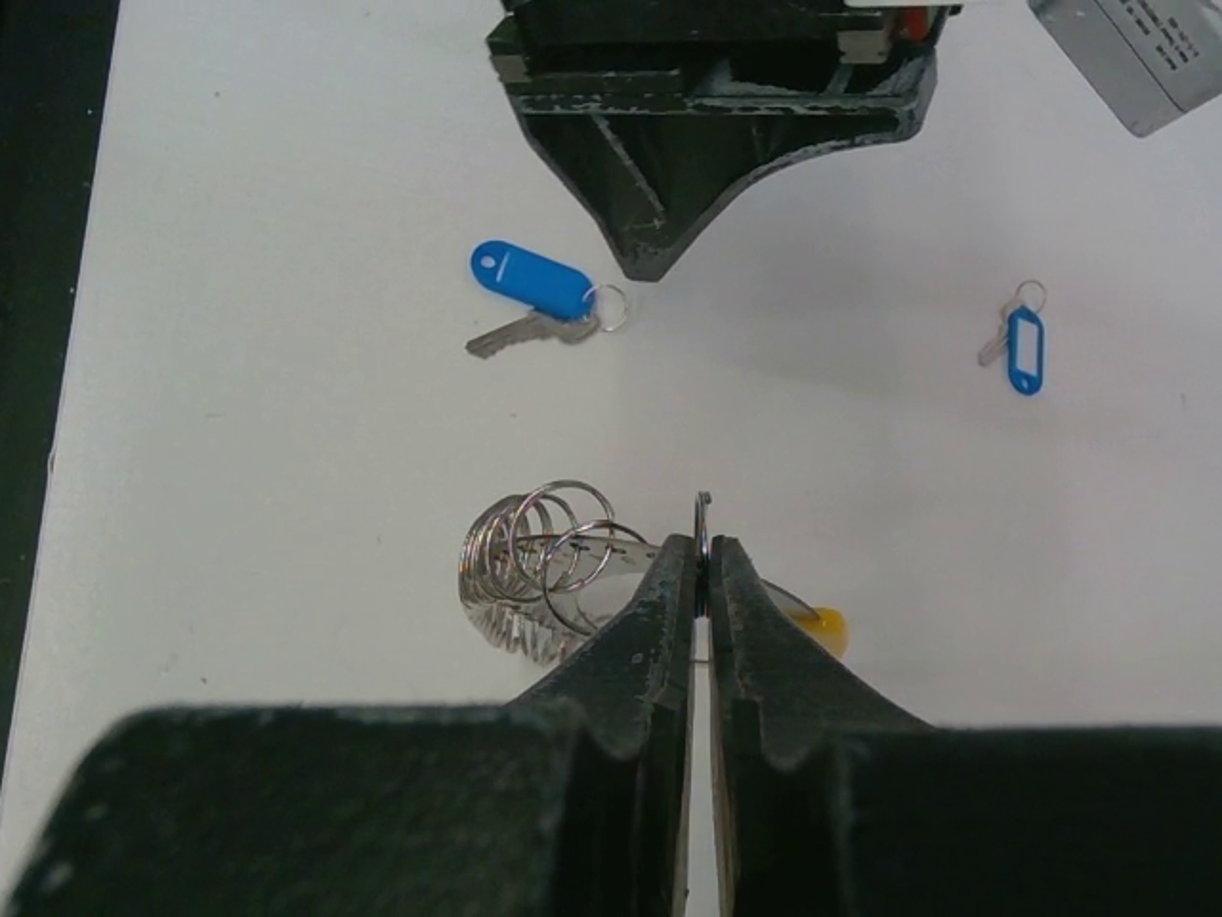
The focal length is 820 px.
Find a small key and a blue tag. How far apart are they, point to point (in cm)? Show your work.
Small key: pixel (539, 325), depth ≈ 31.3 cm
Blue tag: pixel (522, 276), depth ≈ 30.9 cm
Difference in the image plane ≈ 1.9 cm
Depth difference = 31.3 − 30.9 = 0.4 cm
Total distance = √(difference in the image plane² + depth difference²) = √(1.9² + 0.4²) = 1.9 cm
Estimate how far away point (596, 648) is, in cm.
9.3
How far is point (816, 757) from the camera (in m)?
0.034
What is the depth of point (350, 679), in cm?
25.3
